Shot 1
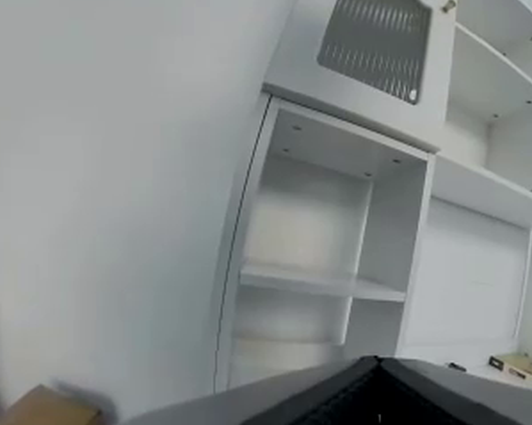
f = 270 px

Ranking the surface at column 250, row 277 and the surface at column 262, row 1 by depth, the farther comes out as the surface at column 262, row 1.
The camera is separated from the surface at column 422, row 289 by 24.1 inches.
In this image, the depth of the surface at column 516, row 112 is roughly 20.7 inches.
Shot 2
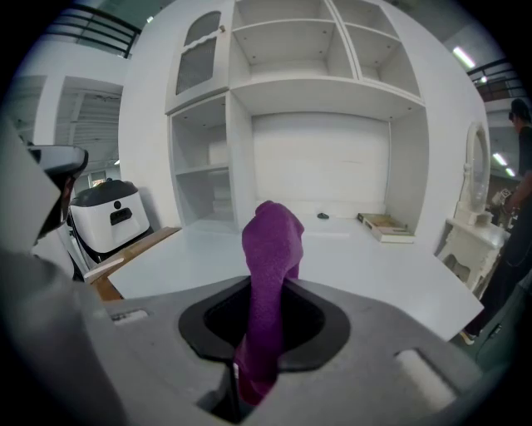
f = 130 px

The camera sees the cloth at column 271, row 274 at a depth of 3.6 inches.
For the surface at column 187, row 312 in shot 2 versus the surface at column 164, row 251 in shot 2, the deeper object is the surface at column 164, row 251 in shot 2.
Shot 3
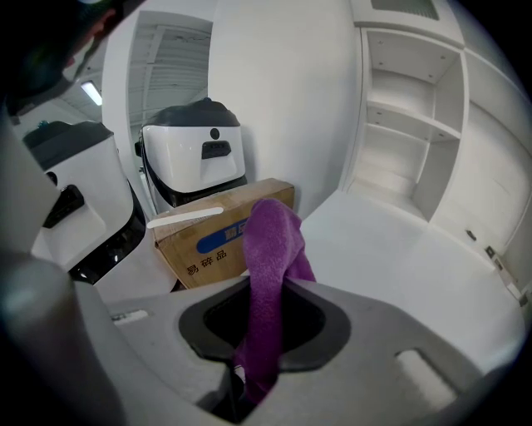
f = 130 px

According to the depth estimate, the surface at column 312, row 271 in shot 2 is 10.7 inches from the camera.
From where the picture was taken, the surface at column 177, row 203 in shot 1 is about 23.6 inches away.
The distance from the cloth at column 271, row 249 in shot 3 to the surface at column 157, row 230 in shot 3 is 13.8 inches.
